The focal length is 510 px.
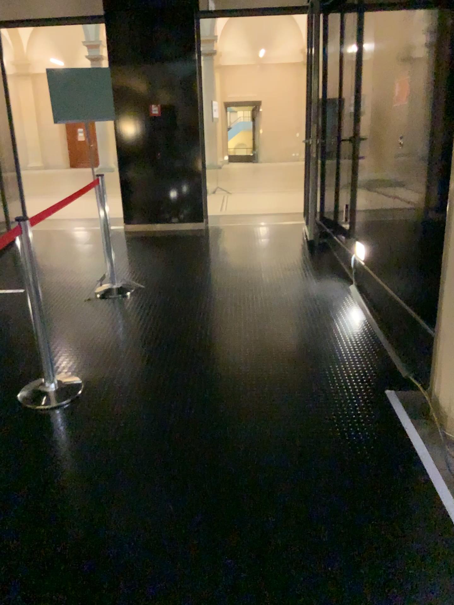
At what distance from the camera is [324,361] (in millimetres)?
3172

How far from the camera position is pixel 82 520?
6.63 ft

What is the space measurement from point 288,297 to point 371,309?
706 mm

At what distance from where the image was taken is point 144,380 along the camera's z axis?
9.94 ft

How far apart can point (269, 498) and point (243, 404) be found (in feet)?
2.36

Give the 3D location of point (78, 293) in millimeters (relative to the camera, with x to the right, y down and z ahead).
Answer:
(-1321, -25, 4531)

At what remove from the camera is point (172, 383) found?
9.82 feet

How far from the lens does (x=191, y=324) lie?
383 centimetres

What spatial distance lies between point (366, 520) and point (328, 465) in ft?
1.08

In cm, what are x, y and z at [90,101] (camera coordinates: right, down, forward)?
(-107, -153, 400)

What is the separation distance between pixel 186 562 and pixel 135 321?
2.32 metres

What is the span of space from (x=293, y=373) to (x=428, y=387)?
766 mm

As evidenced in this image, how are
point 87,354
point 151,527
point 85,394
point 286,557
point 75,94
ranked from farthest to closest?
point 75,94, point 87,354, point 85,394, point 151,527, point 286,557

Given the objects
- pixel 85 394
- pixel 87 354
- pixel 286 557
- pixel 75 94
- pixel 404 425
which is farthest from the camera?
pixel 75 94

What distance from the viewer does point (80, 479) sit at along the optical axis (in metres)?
2.23

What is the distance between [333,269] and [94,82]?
8.81 ft

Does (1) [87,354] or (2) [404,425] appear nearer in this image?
(2) [404,425]

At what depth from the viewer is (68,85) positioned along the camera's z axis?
3.96 meters

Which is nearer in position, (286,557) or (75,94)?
(286,557)

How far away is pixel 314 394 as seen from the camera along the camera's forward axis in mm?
2814

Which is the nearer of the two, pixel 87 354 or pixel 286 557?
pixel 286 557

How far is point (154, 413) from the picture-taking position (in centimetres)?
270

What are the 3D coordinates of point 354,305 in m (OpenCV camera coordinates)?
(1.03, 0.07, 4.05)
